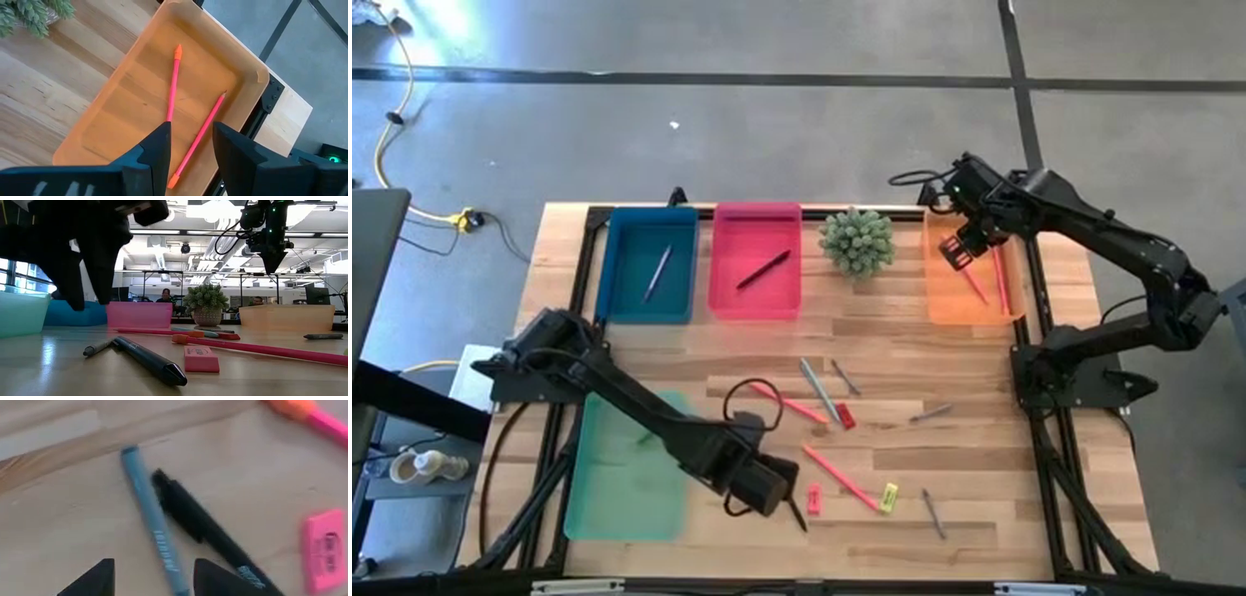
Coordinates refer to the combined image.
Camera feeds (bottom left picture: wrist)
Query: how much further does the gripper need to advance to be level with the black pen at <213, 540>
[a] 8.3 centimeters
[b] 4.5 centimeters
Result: b
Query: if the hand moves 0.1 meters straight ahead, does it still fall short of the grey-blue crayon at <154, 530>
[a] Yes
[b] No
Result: b
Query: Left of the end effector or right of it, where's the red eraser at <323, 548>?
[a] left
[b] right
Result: b
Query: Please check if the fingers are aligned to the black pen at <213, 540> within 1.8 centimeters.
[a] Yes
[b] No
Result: b
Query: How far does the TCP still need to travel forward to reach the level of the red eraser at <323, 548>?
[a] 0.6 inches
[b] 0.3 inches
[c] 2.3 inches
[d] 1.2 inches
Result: c
